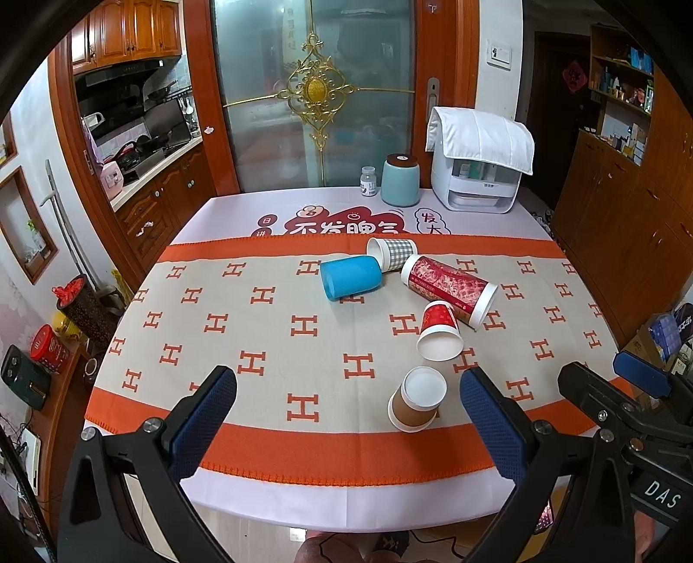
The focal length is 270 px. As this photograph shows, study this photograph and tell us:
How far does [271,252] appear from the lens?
61.7 cm

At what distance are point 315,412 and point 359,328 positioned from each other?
16.8 cm

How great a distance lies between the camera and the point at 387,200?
75.4cm

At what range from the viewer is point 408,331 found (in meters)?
0.455

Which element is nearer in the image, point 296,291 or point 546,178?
point 296,291

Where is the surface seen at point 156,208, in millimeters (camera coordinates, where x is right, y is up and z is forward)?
(-1263, 576, 1396)

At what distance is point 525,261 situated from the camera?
1.888 feet

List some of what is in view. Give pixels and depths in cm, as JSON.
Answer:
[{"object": "table", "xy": [303, 499], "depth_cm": 27.3}, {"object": "small red cup", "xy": [438, 331], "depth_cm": 37.1}, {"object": "brown paper cup", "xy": [416, 405], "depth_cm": 28.7}]

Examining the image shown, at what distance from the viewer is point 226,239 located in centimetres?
67.0

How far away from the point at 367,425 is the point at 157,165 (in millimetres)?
1998

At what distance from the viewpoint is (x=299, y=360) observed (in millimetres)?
423

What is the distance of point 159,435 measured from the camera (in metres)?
0.062

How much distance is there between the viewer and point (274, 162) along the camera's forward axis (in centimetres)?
83.7

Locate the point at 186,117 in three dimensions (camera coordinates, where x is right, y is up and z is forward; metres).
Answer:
(-1.500, 1.665, 1.772)

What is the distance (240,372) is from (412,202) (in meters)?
0.643

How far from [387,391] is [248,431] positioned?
0.718ft

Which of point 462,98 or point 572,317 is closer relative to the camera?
point 572,317

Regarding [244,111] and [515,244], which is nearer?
[515,244]
